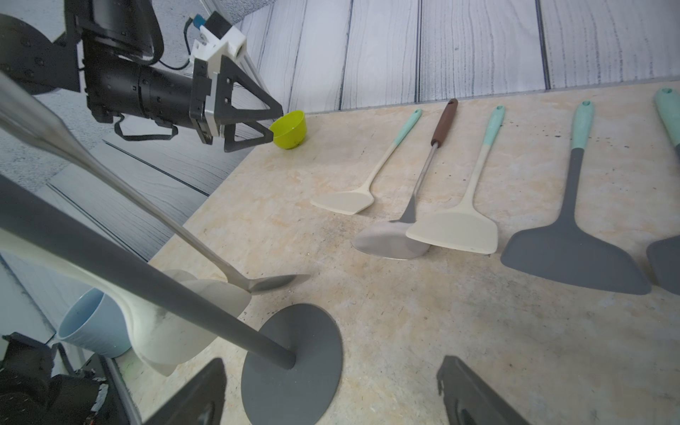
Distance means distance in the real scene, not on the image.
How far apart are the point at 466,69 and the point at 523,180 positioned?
262 mm

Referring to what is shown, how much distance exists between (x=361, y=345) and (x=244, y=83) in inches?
12.35

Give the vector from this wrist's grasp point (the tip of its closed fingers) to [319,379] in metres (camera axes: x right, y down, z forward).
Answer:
(-0.019, 0.110, 0.173)

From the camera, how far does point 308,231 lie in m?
0.42

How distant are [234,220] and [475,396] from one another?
536 mm

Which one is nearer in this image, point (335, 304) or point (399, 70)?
point (335, 304)

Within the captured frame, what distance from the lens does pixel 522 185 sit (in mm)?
307

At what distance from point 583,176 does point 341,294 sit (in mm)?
323

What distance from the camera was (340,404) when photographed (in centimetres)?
24.8

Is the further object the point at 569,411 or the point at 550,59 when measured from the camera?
the point at 550,59

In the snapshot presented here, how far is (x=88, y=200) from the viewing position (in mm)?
531

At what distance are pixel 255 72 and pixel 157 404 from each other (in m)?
0.77

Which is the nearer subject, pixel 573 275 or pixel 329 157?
pixel 573 275

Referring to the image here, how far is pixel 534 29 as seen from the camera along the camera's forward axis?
37.0 centimetres

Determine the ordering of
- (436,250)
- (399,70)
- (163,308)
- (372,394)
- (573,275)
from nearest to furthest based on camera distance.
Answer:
1. (163,308)
2. (573,275)
3. (372,394)
4. (436,250)
5. (399,70)

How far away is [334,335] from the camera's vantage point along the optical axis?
289 millimetres

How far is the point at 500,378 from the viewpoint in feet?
0.69

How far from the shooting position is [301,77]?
0.67 meters

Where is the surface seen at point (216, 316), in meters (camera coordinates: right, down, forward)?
(-0.102, 0.072, 0.203)

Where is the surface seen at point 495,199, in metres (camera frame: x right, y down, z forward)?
(0.209, -0.033, 0.311)

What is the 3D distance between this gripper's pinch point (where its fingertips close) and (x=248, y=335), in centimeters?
17.0

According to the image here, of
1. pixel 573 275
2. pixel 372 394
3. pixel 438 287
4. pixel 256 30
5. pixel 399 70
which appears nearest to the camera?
pixel 573 275

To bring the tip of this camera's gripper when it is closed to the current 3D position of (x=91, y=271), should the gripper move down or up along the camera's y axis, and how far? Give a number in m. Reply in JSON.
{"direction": "up", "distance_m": 0.026}

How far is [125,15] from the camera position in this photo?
0.744ft

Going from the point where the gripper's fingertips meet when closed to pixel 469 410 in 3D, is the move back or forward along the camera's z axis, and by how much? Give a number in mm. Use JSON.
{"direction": "back", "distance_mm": 22}

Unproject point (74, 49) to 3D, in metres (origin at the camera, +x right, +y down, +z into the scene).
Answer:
(-0.243, -0.155, 0.222)

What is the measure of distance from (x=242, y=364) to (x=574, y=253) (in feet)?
1.29
